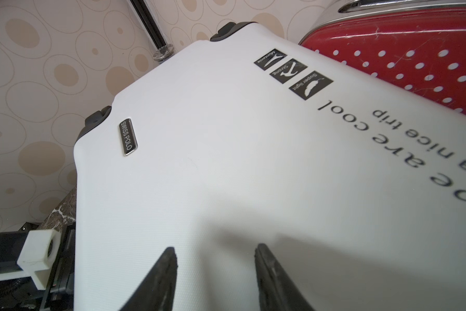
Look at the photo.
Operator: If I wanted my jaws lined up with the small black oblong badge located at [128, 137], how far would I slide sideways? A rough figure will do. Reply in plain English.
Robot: Just about 103 millimetres to the left.
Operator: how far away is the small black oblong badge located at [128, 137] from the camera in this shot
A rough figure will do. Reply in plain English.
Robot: It's 204 millimetres away.
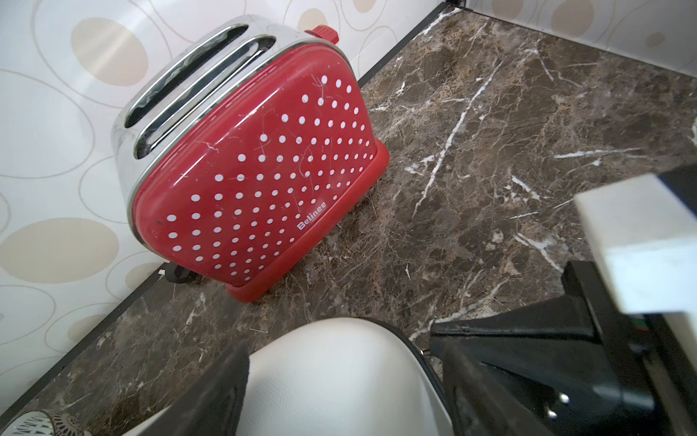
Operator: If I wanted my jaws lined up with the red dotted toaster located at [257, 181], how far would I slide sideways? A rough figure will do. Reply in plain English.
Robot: Just about 80 millimetres to the left.
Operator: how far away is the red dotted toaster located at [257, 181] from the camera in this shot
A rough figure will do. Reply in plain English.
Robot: It's 222 millimetres away.
